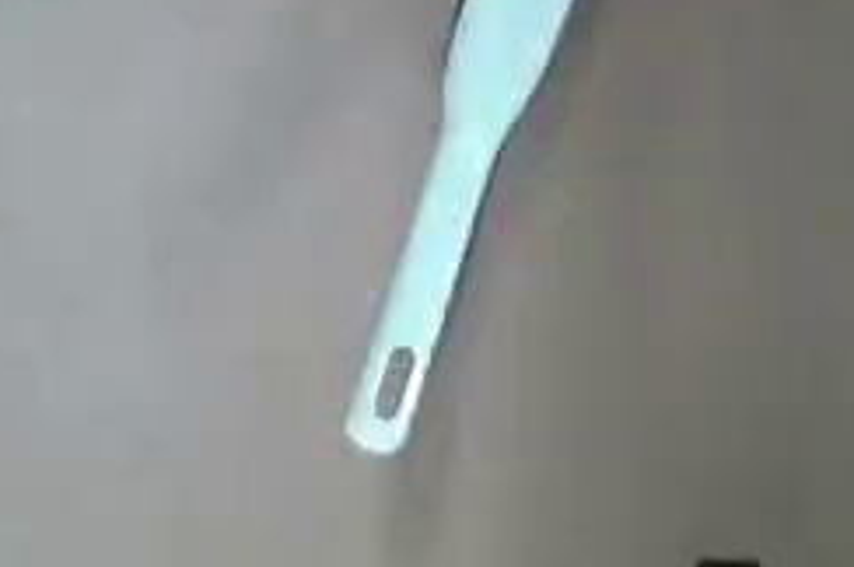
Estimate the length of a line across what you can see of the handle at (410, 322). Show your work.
Physical size ≈ 12.6 cm
Endpoints: (369, 453), (470, 136)
Apparent size = √((470 - 369)² + (453 - 136)²) = 333 px
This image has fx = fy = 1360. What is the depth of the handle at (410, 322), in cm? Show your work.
Depth = focal length × physical size / apparent size = 1360 × 12.6 / 333 = 51.5 cm
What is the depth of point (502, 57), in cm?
51.4
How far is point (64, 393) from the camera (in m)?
0.60
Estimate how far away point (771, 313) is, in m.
0.59
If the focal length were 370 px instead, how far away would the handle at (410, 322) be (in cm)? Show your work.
Depth = focal length × physical size / apparent size = 370 × 12.6 / 333 = 14.0 cm
